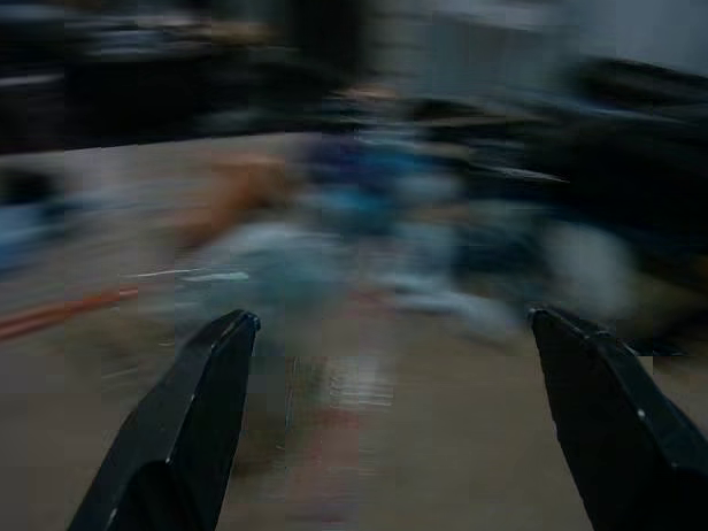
Using depth, how far is the spot at pixel column 136, row 493 from the spot at pixel column 299, row 449, in m?
0.159

Is the spot at pixel column 299, row 449 more distant from the camera than 0.5 metres? (Y/N)
N

what depth is the spot at pixel column 101, row 328 at
In m, please.
0.281

I need to know: is the spot at pixel column 200, row 405 nearer the camera than the spot at pixel column 426, row 324 is? (Y/N)
Y

How far back from the lens is the spot at pixel column 387, row 290, in m?
0.315

How far is the spot at pixel column 229, row 405 from the spot at pixel column 200, row 405, in m?
0.013

Estimate, in the real 3D scene, the distance from the spot at pixel column 426, row 324 to the spot at pixel column 101, row 328. In m, please.
0.195

At what distance from the camera does the spot at pixel column 136, row 493 appear, in m?
0.068

